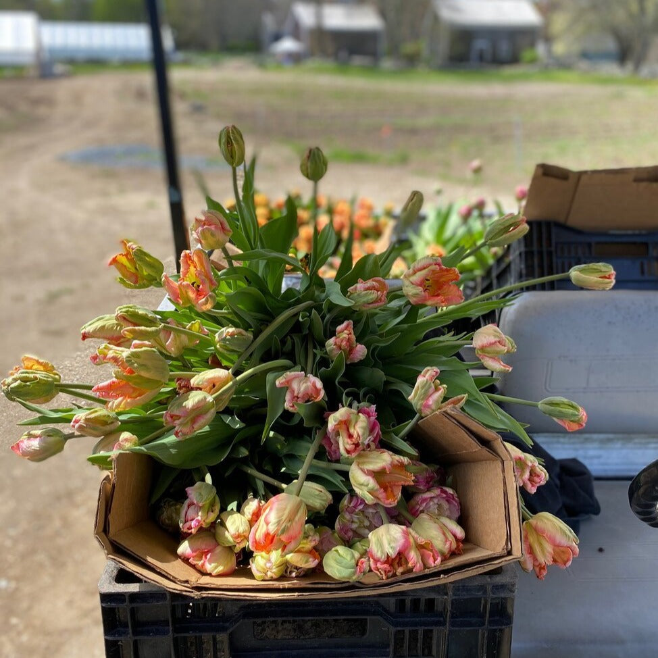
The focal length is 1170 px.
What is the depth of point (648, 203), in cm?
164.6
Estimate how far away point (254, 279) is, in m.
1.242
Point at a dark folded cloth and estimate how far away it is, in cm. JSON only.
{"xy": [560, 487], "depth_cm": 144.6}
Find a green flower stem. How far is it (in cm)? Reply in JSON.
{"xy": [519, 286], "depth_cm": 121.9}
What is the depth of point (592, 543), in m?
1.412
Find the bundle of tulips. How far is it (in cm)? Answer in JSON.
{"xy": [294, 396], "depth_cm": 111.0}
